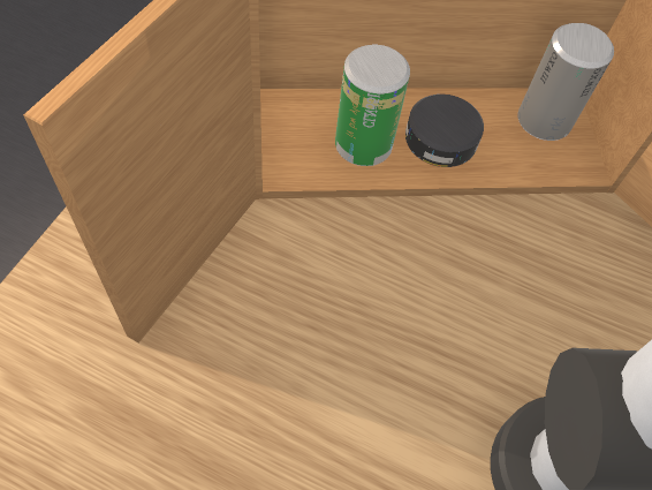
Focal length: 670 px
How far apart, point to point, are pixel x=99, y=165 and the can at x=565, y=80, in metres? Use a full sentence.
The Euclidean distance from pixel x=99, y=165 to the can at x=565, y=80 measures 0.501 m.

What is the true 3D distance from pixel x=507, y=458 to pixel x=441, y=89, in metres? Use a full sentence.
The segment joining pixel x=507, y=458 and pixel x=441, y=89 has a length of 0.454 m.

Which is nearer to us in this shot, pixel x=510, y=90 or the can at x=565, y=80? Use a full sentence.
From the camera's viewpoint, the closer of pixel x=510, y=90 and the can at x=565, y=80 is the can at x=565, y=80.

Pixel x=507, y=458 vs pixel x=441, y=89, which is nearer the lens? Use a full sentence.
Between pixel x=507, y=458 and pixel x=441, y=89, the one that comes first in depth is pixel x=507, y=458.

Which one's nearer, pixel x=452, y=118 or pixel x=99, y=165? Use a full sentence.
Of pixel x=99, y=165 and pixel x=452, y=118, the one nearer the lens is pixel x=99, y=165.

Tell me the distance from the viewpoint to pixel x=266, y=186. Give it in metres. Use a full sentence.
The camera is separated from pixel x=266, y=186 by 0.739 m.

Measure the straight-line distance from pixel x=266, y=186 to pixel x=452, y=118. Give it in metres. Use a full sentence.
Pixel x=266, y=186 and pixel x=452, y=118 sit about 0.222 m from each other.

